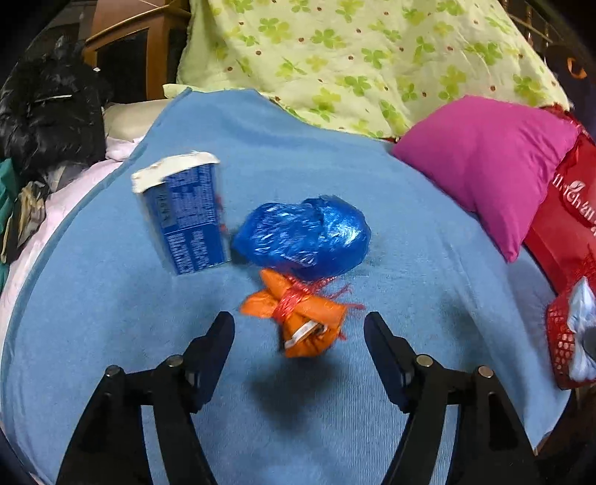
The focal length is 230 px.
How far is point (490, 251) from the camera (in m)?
0.265
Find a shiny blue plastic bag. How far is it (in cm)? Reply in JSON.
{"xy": [317, 238], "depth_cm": 15.3}
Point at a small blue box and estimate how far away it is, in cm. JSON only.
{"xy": [177, 191], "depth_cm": 12.8}
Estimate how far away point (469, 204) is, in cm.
32.1
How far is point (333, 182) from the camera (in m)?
0.313
